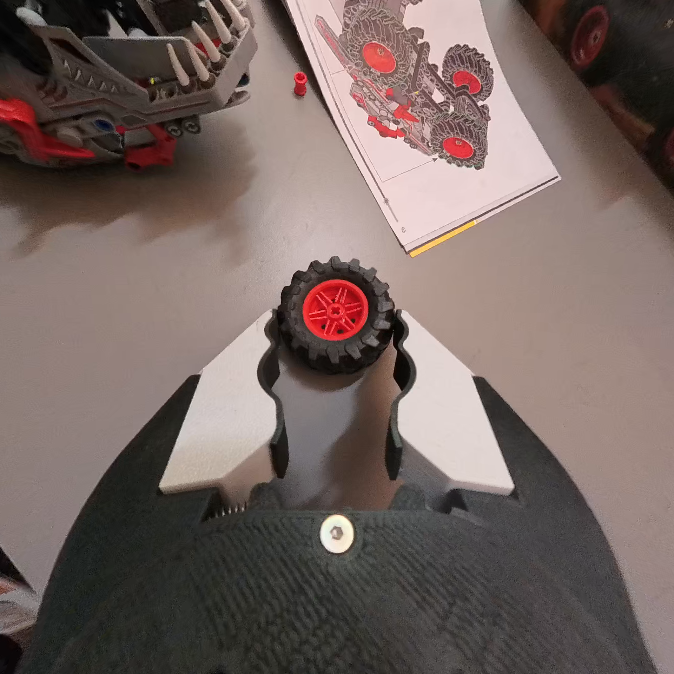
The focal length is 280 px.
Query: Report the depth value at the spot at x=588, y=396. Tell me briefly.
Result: Somewhere near 18.0 cm.
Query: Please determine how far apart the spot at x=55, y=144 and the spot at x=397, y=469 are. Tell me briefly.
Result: They're about 18.2 cm apart.
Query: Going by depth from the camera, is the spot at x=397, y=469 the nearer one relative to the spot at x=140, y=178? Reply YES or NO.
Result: YES
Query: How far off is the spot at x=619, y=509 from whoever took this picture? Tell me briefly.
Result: I'd estimate 17.5 cm.
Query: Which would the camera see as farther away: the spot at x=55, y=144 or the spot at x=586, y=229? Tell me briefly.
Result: The spot at x=586, y=229, by depth.
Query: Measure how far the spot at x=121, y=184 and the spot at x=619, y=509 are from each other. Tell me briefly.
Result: Around 34.4 cm.
